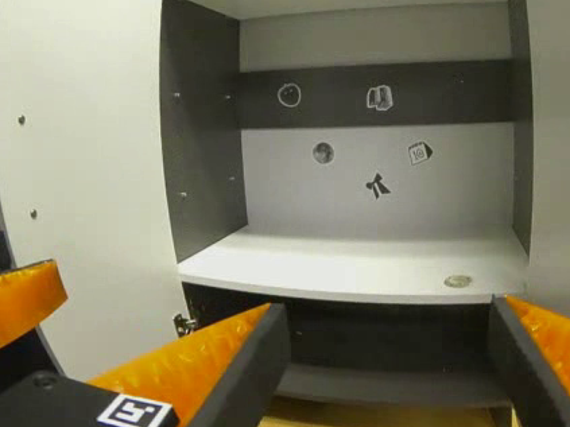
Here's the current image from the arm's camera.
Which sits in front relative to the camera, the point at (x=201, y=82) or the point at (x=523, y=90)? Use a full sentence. Of the point at (x=523, y=90) and the point at (x=201, y=82), the one nearer the lens is the point at (x=523, y=90).
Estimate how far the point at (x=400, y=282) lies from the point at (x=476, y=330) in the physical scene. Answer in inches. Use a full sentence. A straight line from the point at (x=476, y=330) to the point at (x=400, y=282) would be 10.3 inches long.
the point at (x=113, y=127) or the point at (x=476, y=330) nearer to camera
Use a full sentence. In the comparison between the point at (x=113, y=127) and the point at (x=476, y=330), the closer to the camera is the point at (x=113, y=127).
